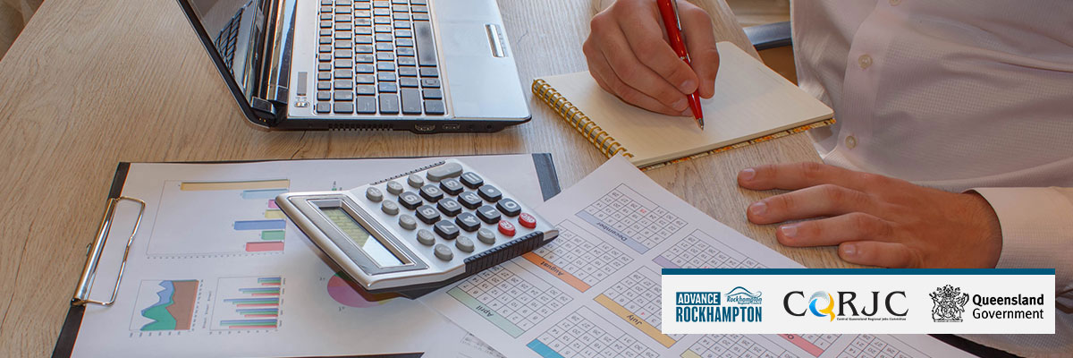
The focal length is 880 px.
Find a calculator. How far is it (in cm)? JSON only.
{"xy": [418, 228], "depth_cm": 55.0}
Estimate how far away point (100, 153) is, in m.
0.63
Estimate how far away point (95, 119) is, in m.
0.66
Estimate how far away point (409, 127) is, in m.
0.67
